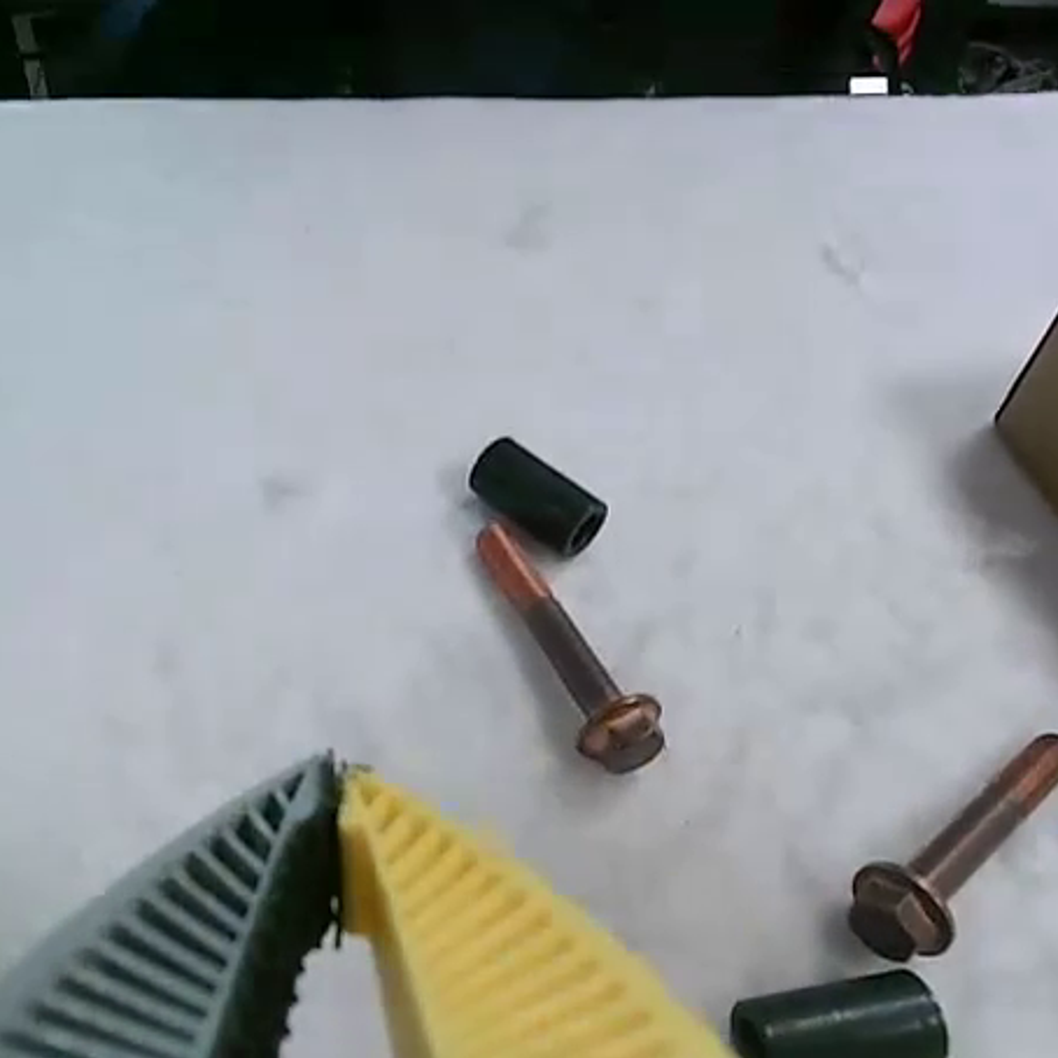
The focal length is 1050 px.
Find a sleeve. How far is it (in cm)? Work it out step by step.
Pixel: (541, 495)
Edges: (479, 458), (594, 538)
Apparent size = √((594 − 479)² + (538 − 458)²) = 140 px
Actual size ≈ 3.9 cm
Depth = focal length × actual size ÷ apparent size = 1050 × 3.9 ÷ 140 = 29.2 cm
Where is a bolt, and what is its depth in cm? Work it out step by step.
Pixel: (572, 656)
Edges: (533, 567), (639, 766)
Apparent size = √((639 − 533)² + (766 − 567)²) = 225 px
Actual size ≈ 6.0 cm
Depth = focal length × actual size ÷ apparent size = 1050 × 6.0 ÷ 225 = 28.0 cm
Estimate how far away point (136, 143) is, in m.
0.427
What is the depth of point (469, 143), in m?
0.426
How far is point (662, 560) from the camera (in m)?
0.293
